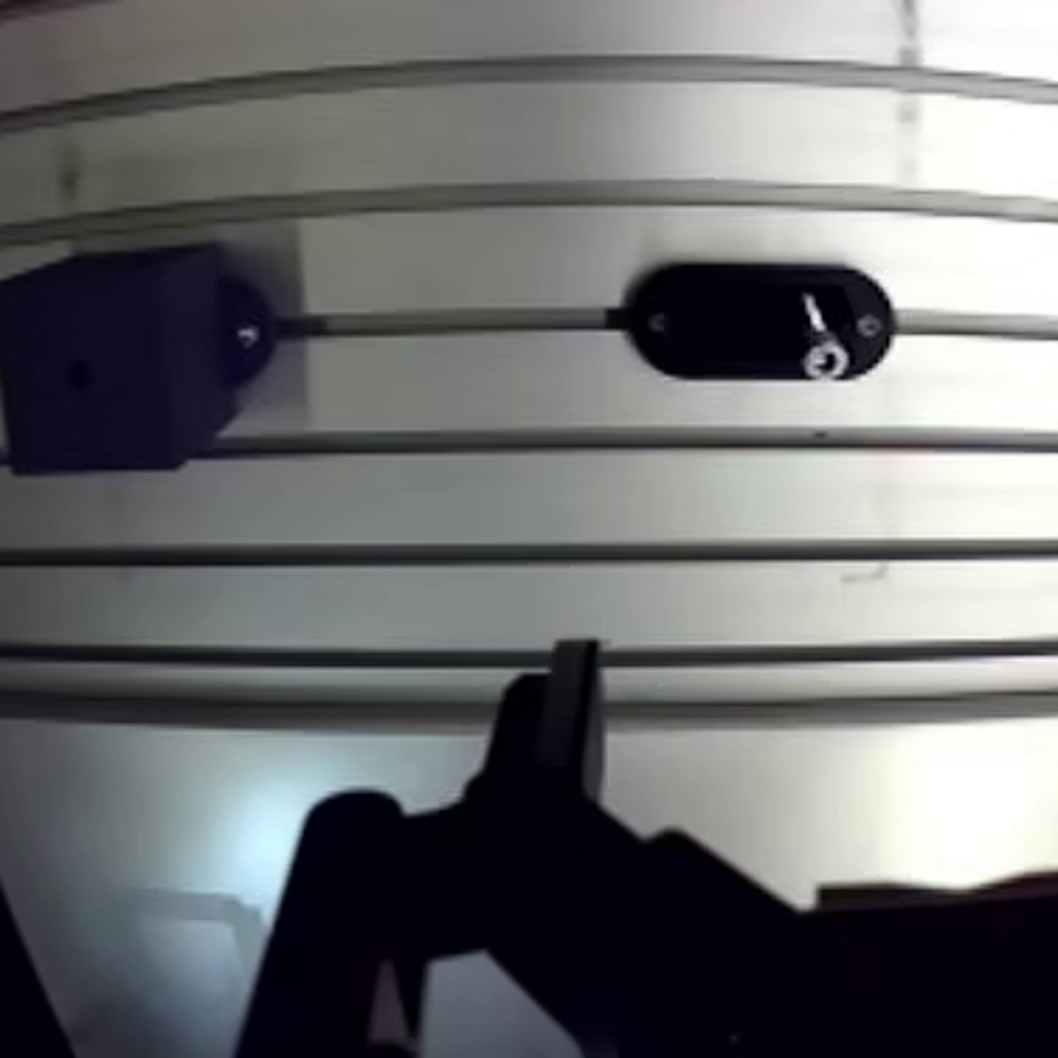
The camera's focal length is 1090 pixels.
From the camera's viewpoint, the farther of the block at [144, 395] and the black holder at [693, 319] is the black holder.
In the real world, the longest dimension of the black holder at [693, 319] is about 4 in.
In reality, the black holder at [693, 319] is 2 in wide.
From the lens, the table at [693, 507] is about 18 in away.
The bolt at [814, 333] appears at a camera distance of 16 in.
